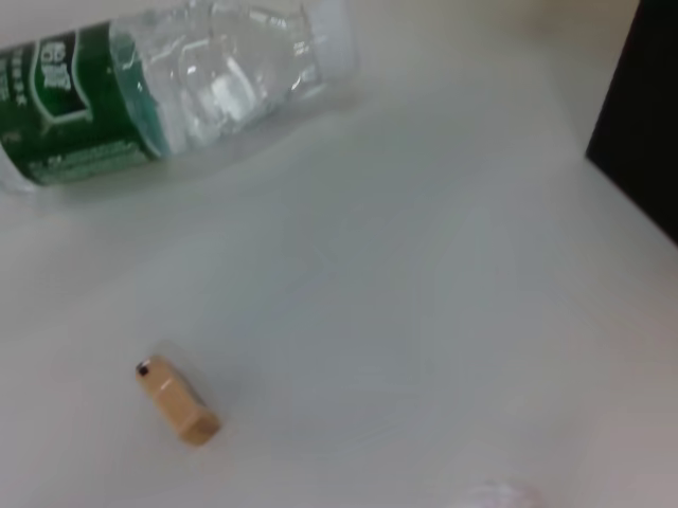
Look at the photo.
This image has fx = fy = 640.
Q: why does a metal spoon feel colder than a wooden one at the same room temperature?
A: metal conducts heat away from your hand faster than wood does.
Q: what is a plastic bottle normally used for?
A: it's normally used for holding water or other drinks.
Q: Camera distance of the bottle at <171, 79> (m)?
A: 0.262
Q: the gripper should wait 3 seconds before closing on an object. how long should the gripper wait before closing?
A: it should wait 3 seconds before closing.
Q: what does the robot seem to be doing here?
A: probably picking up items from a table
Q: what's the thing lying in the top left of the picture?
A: it's a clear plastic bottle with a green label.
